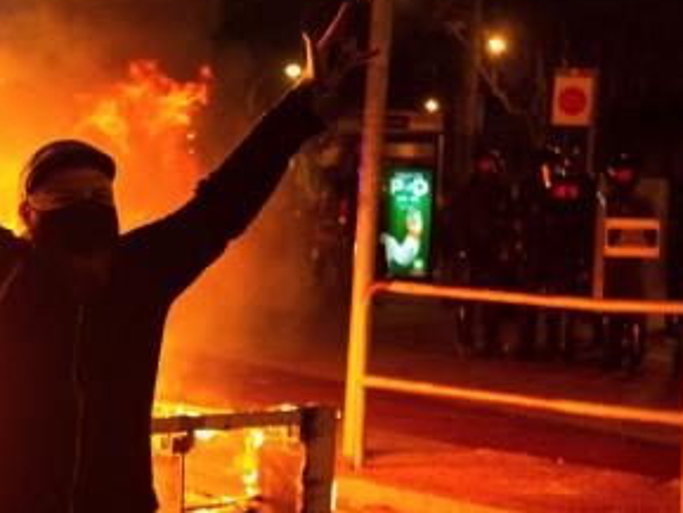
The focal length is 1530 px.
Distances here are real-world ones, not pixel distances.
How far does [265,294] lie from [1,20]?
8819 millimetres

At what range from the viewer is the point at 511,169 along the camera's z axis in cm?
3983

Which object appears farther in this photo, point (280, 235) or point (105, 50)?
point (280, 235)

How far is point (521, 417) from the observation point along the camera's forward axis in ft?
39.5

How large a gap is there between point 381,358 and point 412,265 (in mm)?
5316

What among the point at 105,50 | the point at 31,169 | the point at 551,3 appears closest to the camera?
the point at 31,169

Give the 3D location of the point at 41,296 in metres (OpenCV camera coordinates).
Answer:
(-0.75, 0.10, 3.80)

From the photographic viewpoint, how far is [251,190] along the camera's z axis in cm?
434

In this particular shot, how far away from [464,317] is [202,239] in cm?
1185

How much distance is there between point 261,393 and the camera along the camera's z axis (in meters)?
12.1

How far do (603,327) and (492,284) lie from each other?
3.93 feet

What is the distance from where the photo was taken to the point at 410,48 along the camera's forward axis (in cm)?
3957

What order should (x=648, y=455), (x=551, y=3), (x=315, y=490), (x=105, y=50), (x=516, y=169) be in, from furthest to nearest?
(x=516, y=169) → (x=551, y=3) → (x=105, y=50) → (x=648, y=455) → (x=315, y=490)

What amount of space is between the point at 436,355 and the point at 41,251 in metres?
12.1

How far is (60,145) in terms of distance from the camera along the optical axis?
4029 mm

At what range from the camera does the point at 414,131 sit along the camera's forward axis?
20.3 meters

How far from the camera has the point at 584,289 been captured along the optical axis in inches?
627

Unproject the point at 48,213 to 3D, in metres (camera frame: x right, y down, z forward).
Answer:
(-0.77, -0.12, 3.98)

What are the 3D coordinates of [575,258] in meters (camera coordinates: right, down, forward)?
(2.28, 0.04, 15.68)

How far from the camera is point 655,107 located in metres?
50.3

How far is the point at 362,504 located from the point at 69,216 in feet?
15.6

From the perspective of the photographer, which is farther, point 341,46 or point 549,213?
point 549,213

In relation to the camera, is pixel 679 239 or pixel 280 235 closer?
pixel 679 239
